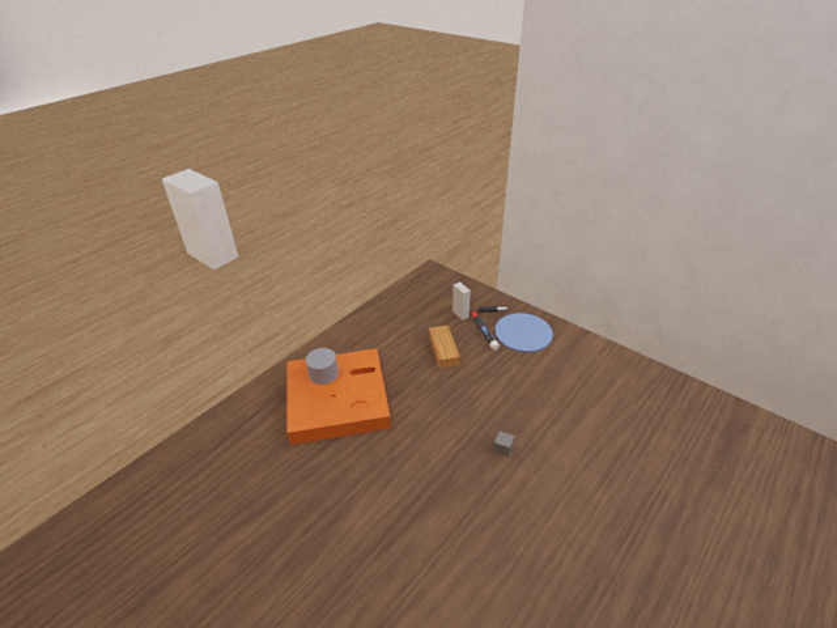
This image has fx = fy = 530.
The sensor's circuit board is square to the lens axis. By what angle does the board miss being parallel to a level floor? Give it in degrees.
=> Roughly 51°.
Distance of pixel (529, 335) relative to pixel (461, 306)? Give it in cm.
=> Roughly 12.9 cm.
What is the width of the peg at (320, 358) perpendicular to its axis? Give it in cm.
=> Roughly 4.5 cm.
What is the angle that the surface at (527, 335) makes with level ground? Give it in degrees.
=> Roughly 0°.
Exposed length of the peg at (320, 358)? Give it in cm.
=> Roughly 3.4 cm.
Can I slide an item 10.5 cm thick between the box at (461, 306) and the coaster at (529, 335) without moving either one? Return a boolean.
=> False
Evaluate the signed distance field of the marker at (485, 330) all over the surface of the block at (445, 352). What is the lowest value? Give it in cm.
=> Roughly 5.4 cm.
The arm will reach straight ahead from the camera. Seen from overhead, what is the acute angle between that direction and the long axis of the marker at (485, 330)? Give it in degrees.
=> Roughly 17°.
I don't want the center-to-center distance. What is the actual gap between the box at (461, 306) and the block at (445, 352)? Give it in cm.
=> Roughly 4.5 cm.
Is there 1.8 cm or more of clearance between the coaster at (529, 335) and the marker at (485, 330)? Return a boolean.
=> False
